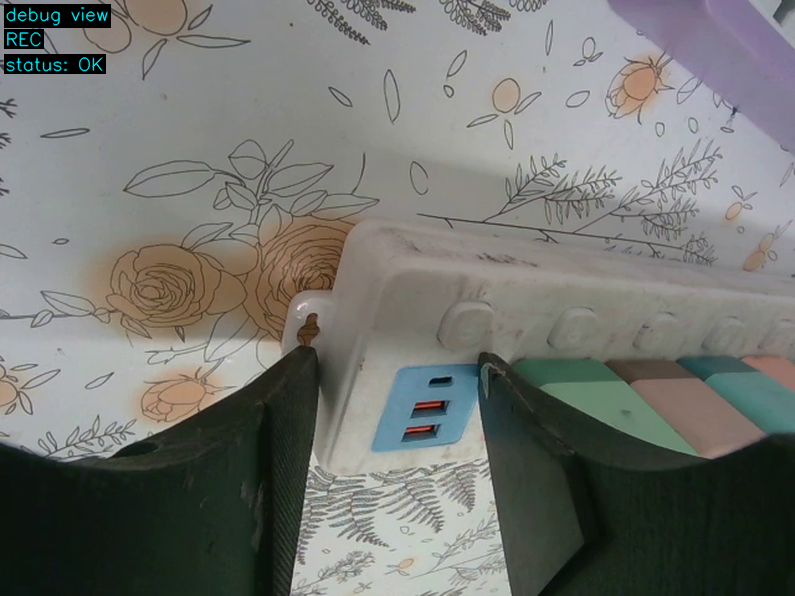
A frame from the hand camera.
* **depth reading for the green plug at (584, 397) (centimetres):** 14.2
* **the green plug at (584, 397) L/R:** right
